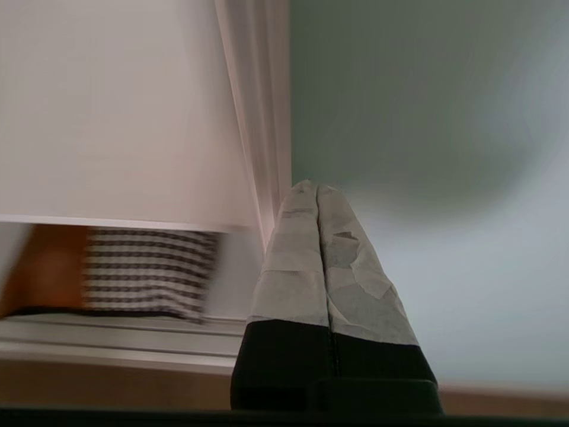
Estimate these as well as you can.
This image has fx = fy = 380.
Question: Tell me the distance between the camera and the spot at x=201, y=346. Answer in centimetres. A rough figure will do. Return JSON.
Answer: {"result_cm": 78}

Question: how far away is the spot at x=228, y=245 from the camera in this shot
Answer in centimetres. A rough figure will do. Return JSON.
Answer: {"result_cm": 85}

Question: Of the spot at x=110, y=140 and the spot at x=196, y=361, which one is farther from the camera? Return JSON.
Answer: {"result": "spot at x=196, y=361"}

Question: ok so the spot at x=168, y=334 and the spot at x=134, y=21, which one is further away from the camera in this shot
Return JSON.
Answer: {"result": "spot at x=168, y=334"}

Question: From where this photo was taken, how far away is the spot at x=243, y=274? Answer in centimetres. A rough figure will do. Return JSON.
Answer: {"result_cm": 83}

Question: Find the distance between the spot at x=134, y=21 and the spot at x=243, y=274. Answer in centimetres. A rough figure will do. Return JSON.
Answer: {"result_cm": 51}

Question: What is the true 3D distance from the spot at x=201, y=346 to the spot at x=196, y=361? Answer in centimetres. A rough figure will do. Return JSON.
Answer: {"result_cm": 3}

